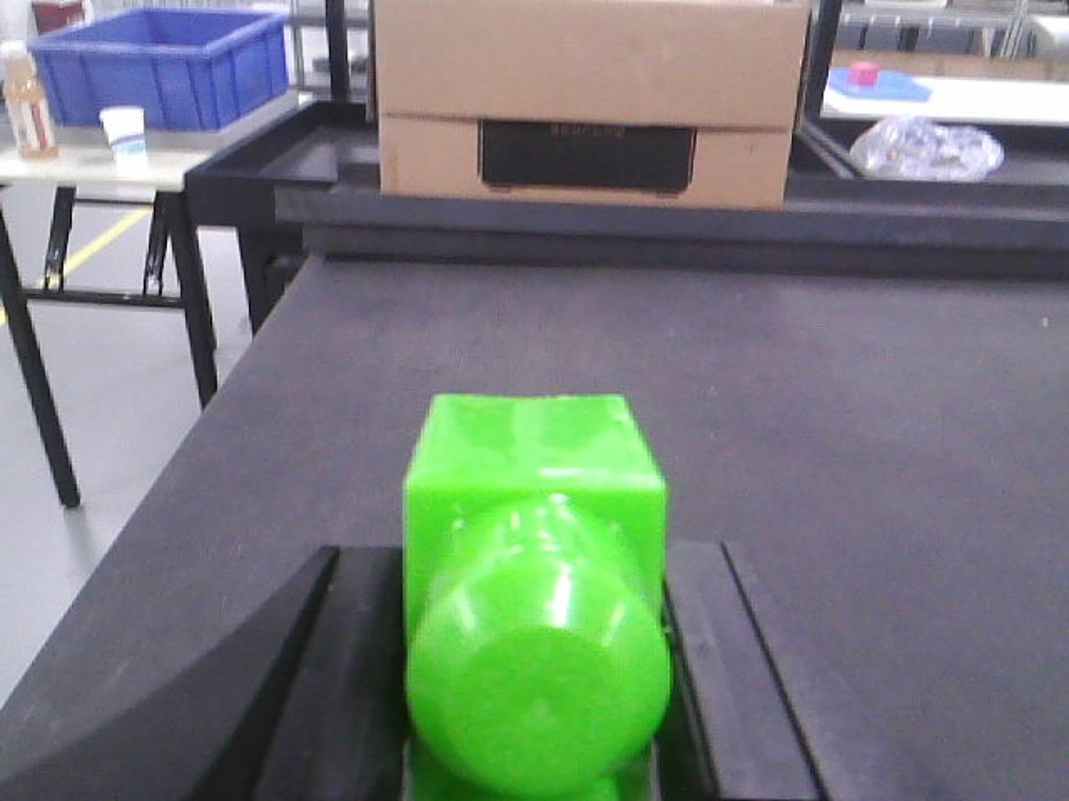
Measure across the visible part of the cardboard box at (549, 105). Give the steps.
Actual size ≈ 45.2 cm
Edge pixels: (378, 105), (797, 105)
Apparent size = 797 − 378 = 419 px
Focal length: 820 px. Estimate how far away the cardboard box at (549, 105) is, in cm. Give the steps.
Distance = focal length × actual size ÷ apparent size = 820 × 45.2 ÷ 419 = 88.5 cm
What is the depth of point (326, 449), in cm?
63.2
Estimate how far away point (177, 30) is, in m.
1.691
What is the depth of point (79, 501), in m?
1.691
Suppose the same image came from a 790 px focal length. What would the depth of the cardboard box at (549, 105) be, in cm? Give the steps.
Distance = focal length × actual size ÷ apparent size = 790 × 45.2 ÷ 419 = 85.2 cm
